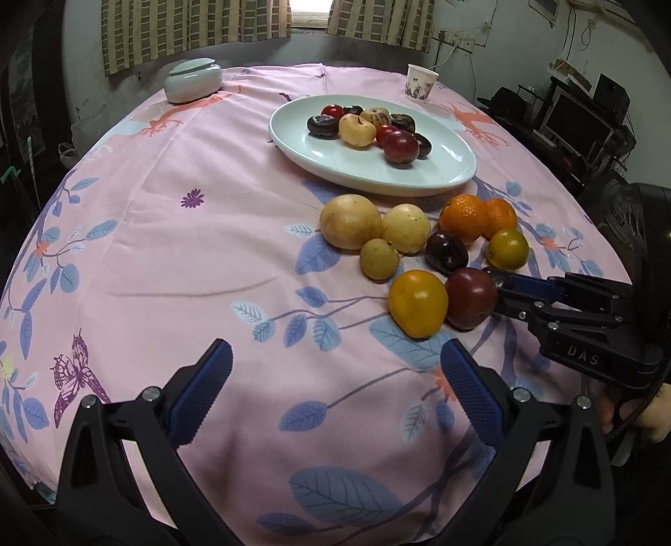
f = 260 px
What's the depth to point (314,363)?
It's about 138 millimetres away.

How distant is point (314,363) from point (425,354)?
It comes to 68 millimetres.

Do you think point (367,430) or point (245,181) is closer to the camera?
Pretty sure it's point (367,430).

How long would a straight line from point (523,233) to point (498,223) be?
Around 69 millimetres, point to point.

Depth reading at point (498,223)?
Approximately 207 millimetres.

